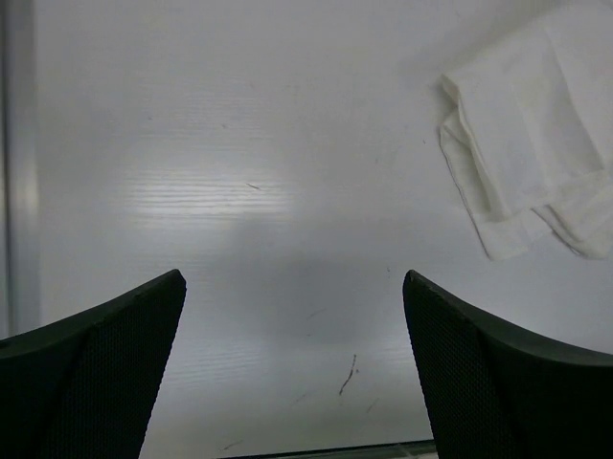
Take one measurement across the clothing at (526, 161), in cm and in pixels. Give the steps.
Actual size ≈ 20.5 cm
Endpoints: (526, 26), (526, 250)
Size in pixels = 250 - 26 = 224 px
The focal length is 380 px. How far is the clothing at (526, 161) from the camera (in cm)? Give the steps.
Distance from the camera = focal length × actual size / size in pixels = 380 × 20.5 / 224 = 34.8 cm
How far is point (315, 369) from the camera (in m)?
0.34
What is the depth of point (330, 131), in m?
0.34
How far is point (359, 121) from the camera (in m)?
0.34
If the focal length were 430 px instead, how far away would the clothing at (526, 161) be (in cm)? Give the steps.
Distance from the camera = focal length × actual size / size in pixels = 430 × 20.5 / 224 = 39.4 cm
